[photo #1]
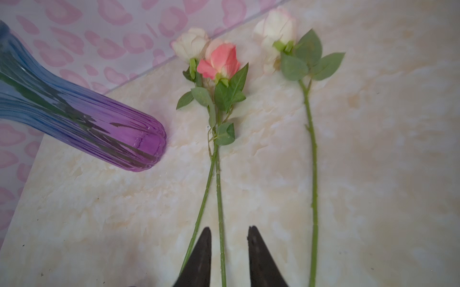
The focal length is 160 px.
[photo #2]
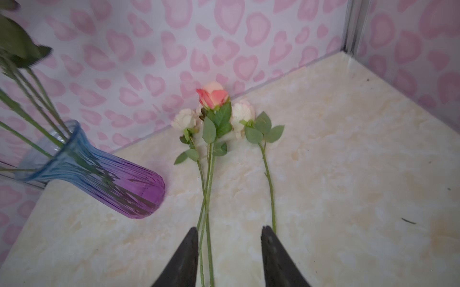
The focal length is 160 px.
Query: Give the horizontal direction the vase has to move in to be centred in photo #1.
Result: right
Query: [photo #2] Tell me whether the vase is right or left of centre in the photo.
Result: left
